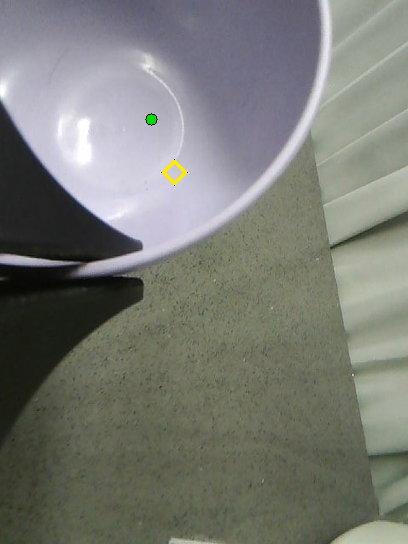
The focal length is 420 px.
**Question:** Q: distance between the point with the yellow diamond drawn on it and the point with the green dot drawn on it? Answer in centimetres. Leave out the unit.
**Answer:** 2.3

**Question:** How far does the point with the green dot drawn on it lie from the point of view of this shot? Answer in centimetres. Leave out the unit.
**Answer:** 16.6

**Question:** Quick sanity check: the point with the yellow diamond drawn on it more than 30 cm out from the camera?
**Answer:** No

